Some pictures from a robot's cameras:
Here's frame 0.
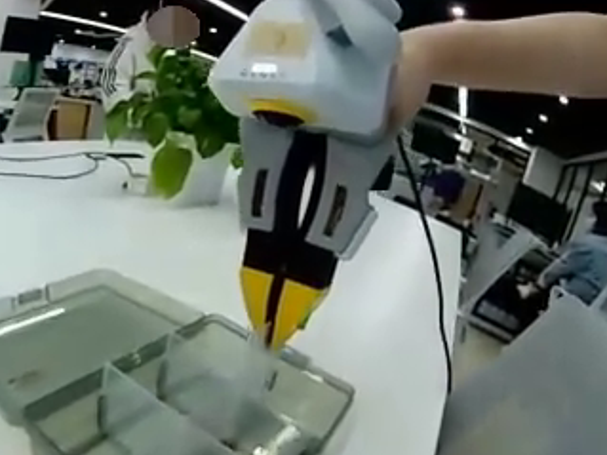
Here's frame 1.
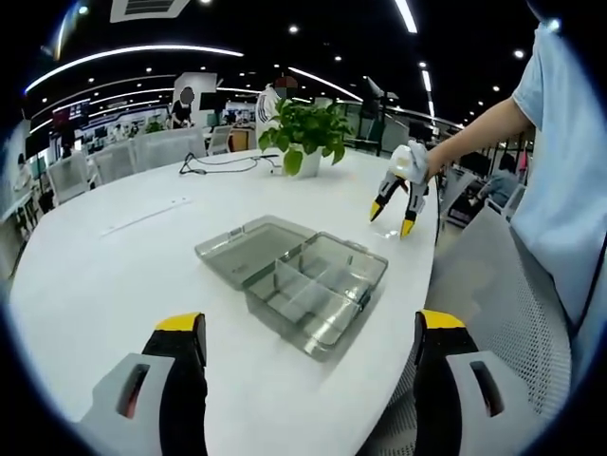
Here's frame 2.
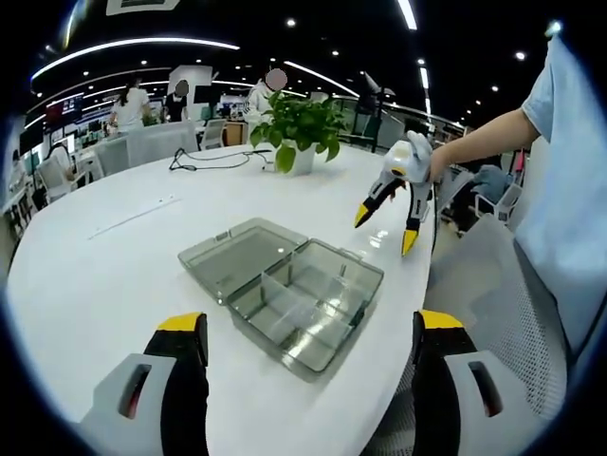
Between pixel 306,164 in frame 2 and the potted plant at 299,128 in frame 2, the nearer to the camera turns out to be the potted plant at 299,128 in frame 2.
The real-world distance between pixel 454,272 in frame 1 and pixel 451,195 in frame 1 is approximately 1224 mm.
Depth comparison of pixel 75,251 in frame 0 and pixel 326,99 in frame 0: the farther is pixel 75,251 in frame 0.
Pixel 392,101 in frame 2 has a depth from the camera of 4230 mm.
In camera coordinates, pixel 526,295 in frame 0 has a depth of 2458 mm.
